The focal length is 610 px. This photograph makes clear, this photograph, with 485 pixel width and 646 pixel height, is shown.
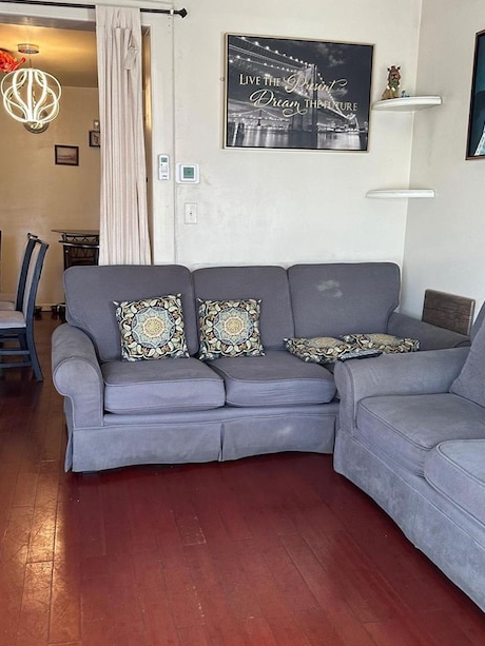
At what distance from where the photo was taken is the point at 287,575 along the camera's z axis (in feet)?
6.92

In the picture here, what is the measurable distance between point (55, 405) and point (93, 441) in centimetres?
113

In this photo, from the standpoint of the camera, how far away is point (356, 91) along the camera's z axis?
12.6ft

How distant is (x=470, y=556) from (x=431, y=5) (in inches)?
127

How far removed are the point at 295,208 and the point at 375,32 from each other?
1171 millimetres

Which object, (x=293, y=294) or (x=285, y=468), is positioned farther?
(x=293, y=294)

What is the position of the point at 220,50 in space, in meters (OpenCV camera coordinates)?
(-0.13, -1.59, 3.61)

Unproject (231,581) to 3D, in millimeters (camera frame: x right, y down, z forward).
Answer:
(-38, 882, 2070)

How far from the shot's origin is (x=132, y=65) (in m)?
3.47

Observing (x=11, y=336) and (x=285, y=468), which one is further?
(x=11, y=336)

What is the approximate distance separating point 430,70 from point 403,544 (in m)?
2.83

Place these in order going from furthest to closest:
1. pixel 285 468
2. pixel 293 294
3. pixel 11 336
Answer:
pixel 11 336 → pixel 293 294 → pixel 285 468

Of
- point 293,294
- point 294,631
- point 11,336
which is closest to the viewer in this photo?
point 294,631

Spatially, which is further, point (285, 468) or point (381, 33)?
point (381, 33)

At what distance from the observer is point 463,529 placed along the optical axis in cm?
201

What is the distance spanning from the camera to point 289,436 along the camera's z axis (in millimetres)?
3058

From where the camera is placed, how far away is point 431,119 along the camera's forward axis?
3.79 meters

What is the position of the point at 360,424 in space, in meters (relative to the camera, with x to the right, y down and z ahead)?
(0.51, 0.44, 2.65)

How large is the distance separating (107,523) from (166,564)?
38cm

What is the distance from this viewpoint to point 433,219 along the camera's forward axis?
3770 millimetres

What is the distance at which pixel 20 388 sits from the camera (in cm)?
410

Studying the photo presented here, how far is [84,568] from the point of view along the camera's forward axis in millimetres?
2115

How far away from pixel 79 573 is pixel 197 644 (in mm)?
539
